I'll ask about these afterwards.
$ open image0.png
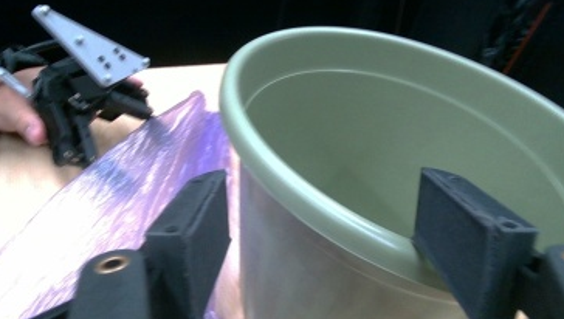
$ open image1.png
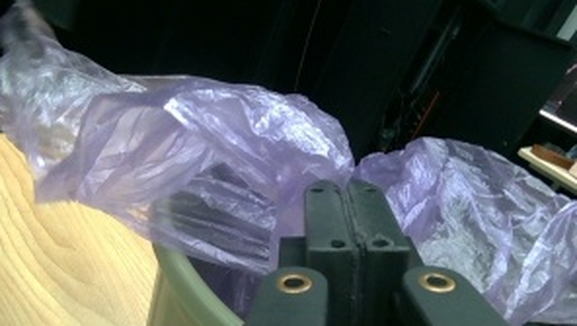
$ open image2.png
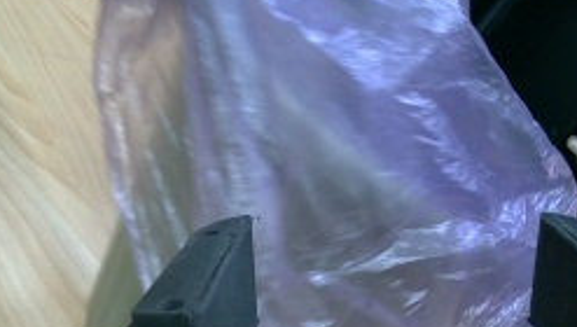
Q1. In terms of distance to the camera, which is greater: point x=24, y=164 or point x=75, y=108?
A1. Point x=75, y=108.

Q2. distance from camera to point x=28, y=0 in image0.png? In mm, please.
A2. 990 millimetres.

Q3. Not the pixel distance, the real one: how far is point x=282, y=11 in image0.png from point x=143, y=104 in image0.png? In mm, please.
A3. 1243 millimetres.

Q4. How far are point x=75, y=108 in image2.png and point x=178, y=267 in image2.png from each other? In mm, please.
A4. 393 millimetres.

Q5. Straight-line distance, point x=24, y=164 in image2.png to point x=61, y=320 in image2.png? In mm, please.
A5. 125 millimetres.

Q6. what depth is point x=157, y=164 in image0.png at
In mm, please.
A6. 368 millimetres.

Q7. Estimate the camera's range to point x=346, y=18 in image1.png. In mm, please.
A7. 1613 millimetres.

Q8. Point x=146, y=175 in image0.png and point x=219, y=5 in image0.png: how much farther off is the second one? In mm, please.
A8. 962 millimetres.

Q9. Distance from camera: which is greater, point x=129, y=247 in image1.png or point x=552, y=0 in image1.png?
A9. Point x=552, y=0 in image1.png.

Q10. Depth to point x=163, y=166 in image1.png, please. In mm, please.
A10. 139 millimetres.

